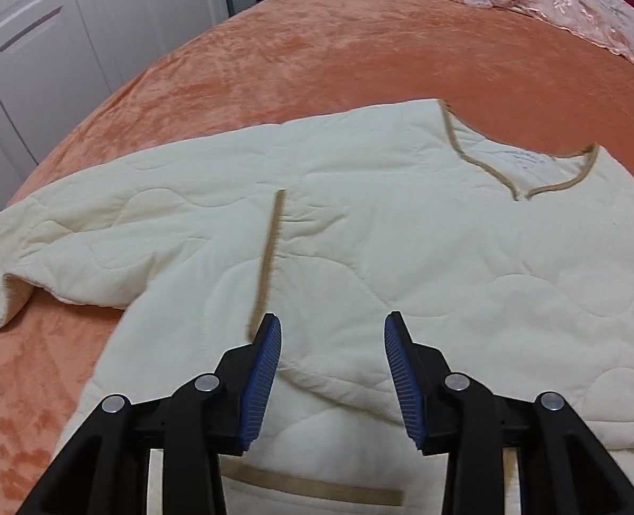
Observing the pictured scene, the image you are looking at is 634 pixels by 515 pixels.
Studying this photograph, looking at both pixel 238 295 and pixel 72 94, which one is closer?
pixel 238 295

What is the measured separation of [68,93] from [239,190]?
3.452 ft

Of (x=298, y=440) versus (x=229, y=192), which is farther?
(x=229, y=192)

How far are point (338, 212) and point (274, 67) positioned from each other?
1.091ft

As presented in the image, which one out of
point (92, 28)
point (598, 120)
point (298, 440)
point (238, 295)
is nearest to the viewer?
point (298, 440)

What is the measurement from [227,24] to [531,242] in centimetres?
77.7

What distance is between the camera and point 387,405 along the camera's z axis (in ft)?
0.513

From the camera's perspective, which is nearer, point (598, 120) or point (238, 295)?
point (238, 295)

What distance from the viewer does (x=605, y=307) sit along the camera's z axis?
0.162 m

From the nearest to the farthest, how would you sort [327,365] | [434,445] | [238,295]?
[434,445] → [327,365] → [238,295]

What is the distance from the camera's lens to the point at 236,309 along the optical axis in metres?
0.191

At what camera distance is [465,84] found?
1.236ft

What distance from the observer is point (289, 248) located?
0.213 m

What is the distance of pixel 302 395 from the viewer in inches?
6.44

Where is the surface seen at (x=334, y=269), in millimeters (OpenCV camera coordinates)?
(11, 7, 204)

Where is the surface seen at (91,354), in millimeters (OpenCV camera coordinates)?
(-172, 77, 200)

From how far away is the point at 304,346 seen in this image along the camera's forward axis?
17.8cm

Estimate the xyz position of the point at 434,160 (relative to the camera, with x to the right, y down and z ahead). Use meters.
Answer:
(0.099, -0.081, 0.255)

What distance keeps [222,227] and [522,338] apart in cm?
21.1

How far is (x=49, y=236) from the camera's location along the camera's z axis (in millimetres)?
230

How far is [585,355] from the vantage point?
149mm

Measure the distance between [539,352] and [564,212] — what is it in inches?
5.19

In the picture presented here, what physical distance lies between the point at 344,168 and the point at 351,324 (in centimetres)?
12.9
